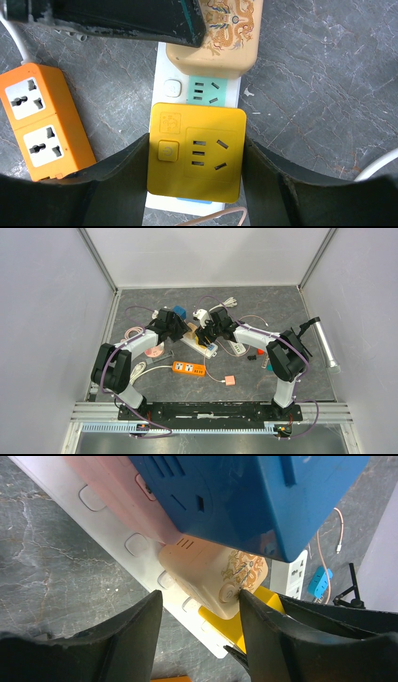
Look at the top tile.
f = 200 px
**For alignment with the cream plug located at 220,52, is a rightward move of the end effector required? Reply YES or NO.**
YES

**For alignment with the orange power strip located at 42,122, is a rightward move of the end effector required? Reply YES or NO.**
NO

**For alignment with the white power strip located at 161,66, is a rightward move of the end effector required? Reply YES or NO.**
NO

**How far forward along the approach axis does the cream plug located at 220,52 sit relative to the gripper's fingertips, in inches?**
around 0.9 in

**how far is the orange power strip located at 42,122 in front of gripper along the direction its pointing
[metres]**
around 0.035 m

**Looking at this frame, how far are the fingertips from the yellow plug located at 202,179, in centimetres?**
around 3.5 cm

